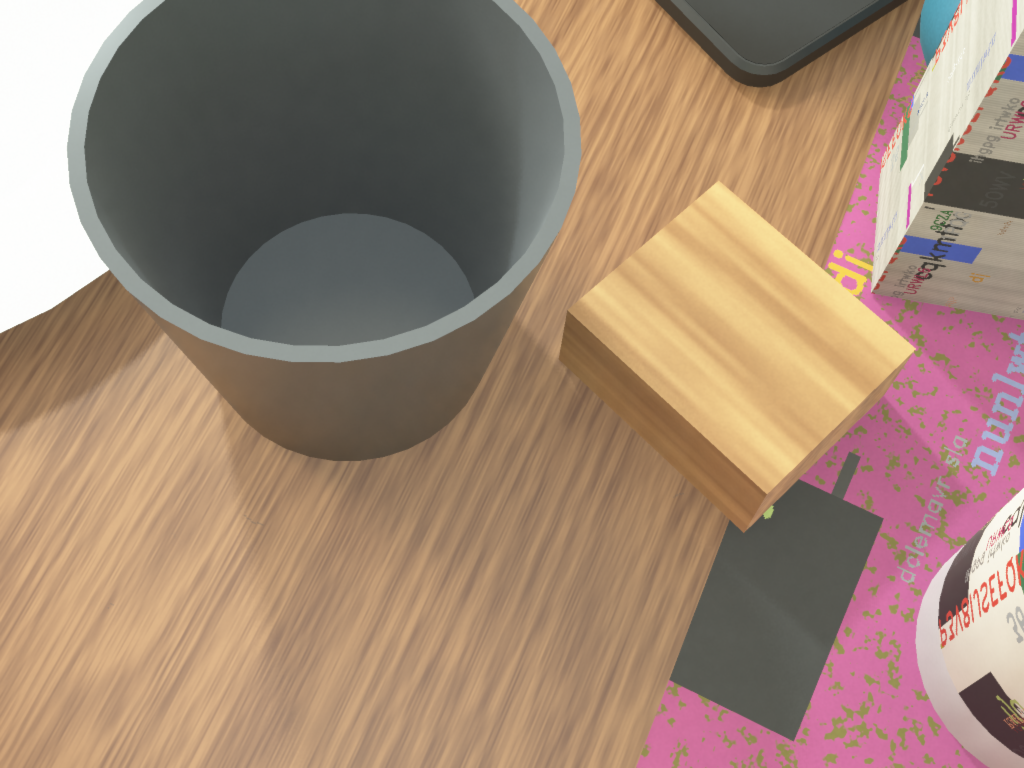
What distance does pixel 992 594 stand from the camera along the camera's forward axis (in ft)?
0.84

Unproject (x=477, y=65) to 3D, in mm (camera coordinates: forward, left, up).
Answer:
(280, 7, 62)

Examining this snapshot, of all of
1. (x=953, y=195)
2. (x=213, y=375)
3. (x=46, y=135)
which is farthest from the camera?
(x=46, y=135)

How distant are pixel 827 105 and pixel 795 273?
68 mm

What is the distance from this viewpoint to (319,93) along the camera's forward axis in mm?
299

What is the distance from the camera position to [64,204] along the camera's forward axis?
321 millimetres

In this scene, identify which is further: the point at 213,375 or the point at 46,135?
the point at 46,135

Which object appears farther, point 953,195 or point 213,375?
point 953,195

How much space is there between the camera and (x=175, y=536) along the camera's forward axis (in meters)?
0.30

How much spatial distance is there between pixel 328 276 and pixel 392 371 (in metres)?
0.08

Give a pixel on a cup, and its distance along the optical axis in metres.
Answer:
(328, 199), 0.326 metres

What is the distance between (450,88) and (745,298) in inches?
2.99

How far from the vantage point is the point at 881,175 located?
0.34 meters

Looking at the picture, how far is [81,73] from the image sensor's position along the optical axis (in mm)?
343

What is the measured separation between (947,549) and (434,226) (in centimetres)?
13.3

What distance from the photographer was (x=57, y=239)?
12.41 inches

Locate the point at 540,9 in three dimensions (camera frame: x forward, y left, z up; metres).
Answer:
(0.363, -0.007, 0.095)

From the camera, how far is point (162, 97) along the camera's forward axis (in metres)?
0.27
